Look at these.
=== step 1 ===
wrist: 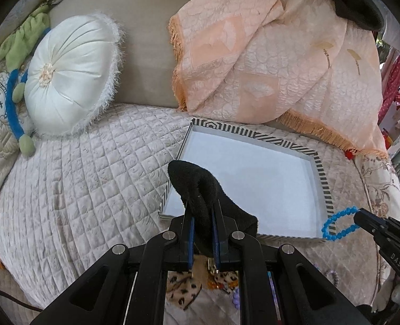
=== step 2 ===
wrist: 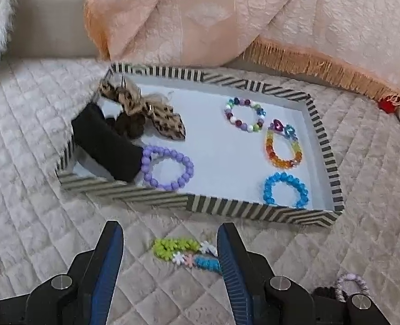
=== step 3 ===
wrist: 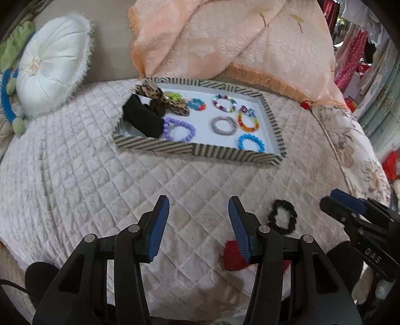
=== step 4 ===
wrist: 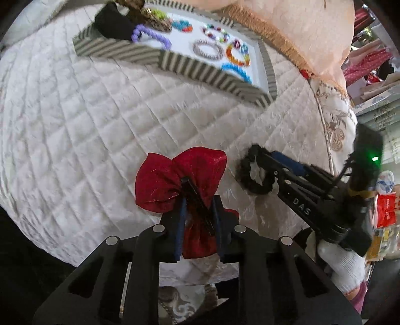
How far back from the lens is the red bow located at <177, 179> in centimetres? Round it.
around 11 cm
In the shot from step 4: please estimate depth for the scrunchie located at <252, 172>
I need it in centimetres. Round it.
around 19 cm
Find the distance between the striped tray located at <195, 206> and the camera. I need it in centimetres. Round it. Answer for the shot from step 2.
around 29 cm
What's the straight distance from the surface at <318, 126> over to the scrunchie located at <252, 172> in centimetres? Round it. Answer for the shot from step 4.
around 33 cm
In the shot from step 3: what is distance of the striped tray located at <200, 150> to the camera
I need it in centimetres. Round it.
around 26 cm
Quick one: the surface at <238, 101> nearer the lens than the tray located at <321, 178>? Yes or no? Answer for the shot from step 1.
no
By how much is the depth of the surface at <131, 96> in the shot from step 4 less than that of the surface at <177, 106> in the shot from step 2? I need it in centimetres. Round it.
26 cm
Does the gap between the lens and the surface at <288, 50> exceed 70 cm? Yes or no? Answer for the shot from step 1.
no
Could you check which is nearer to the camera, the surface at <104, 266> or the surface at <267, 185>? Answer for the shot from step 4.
the surface at <104, 266>
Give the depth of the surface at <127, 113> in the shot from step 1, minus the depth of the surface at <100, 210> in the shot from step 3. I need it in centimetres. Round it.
23 cm
